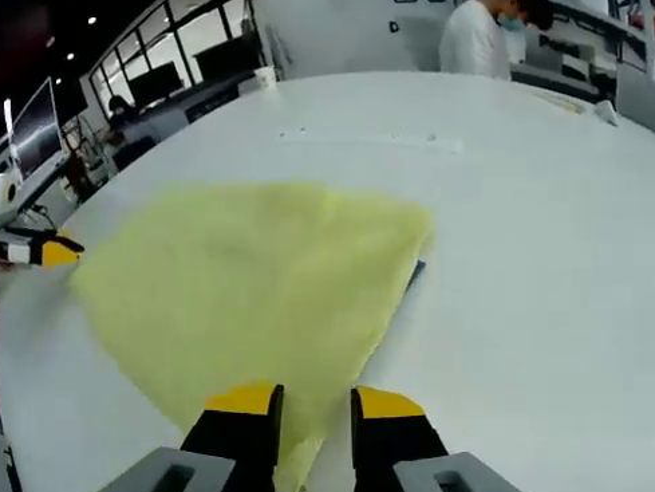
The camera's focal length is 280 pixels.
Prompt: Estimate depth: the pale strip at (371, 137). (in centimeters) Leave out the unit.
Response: 37.1

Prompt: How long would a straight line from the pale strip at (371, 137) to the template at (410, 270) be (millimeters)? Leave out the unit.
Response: 255

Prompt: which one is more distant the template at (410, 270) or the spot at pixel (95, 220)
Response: spot at pixel (95, 220)

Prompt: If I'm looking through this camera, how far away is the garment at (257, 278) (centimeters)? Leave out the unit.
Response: 19.6

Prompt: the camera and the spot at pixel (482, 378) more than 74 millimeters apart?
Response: yes

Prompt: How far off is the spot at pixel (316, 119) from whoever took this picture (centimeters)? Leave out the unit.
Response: 47.7

